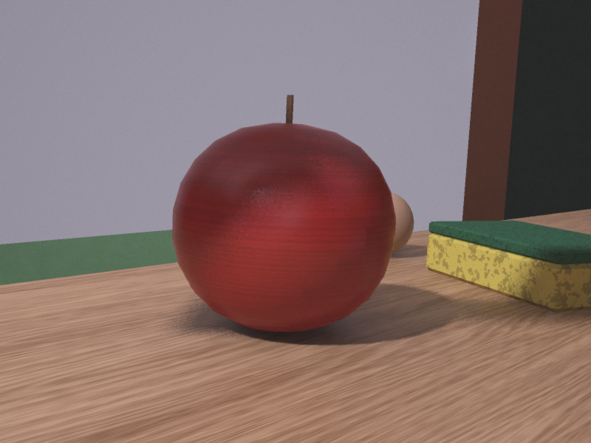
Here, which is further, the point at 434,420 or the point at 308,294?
the point at 308,294

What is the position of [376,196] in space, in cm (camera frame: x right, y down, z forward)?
(2.7, -0.8, 22.9)

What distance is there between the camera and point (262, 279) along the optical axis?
21.7cm

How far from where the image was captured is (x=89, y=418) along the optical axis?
0.168 metres

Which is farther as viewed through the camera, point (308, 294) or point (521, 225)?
point (521, 225)

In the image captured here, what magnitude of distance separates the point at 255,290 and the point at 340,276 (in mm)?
28

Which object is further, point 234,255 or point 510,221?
point 510,221

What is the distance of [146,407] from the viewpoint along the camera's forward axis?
0.578 feet

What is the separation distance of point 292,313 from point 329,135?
62 mm

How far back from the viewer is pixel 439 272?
1.215 ft

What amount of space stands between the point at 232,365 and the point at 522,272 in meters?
0.161

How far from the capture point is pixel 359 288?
229 mm

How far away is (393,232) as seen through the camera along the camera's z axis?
0.785 ft

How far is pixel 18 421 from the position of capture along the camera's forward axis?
16.4 centimetres

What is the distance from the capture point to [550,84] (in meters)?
2.082

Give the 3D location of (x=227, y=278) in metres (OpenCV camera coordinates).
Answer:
(-0.022, 0.018, 0.221)

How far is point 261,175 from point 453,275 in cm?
17.5

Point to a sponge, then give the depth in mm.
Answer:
(516, 261), 316 mm
